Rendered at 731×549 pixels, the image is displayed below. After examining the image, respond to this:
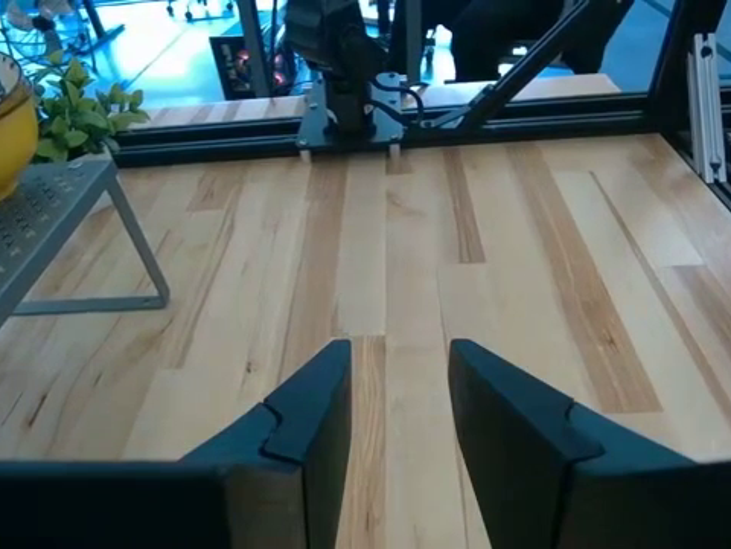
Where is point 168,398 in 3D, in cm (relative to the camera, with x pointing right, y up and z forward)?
(-14.2, -9.0, 35.1)

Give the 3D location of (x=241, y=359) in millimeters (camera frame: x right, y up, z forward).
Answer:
(-94, -64, 373)

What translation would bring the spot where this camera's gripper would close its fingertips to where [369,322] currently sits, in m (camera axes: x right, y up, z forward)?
(-0.006, -0.018, 0.281)

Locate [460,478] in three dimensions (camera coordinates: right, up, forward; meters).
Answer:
(0.056, -0.121, 0.291)

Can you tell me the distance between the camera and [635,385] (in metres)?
0.33

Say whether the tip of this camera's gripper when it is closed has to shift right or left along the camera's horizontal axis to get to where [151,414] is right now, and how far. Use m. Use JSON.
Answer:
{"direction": "left", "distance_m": 0.159}

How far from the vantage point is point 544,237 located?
1.476ft

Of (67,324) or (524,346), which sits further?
(67,324)

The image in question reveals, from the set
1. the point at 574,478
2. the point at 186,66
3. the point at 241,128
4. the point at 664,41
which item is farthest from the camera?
the point at 186,66

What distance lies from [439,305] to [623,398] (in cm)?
14.5

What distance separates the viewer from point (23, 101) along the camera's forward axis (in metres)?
0.29

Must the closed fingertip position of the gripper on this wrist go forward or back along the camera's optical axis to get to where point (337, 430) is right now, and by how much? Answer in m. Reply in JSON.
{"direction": "back", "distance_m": 0.028}

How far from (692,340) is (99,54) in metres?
4.43

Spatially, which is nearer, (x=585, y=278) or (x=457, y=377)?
(x=457, y=377)

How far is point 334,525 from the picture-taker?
8.4 centimetres

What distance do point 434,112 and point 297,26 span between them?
201 mm

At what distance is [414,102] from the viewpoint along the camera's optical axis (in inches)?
26.20

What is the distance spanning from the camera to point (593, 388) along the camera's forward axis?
1.080 ft

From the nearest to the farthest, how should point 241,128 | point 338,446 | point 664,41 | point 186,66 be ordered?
1. point 338,446
2. point 664,41
3. point 241,128
4. point 186,66

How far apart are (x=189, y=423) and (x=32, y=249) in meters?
0.15

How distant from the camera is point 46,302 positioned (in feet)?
1.43

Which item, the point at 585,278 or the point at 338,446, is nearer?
the point at 338,446

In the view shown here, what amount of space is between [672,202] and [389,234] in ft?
0.89

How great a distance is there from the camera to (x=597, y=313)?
14.85 inches

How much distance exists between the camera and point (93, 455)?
32.1cm

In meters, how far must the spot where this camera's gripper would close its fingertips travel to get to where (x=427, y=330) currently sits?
0.27

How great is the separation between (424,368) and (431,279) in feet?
0.31
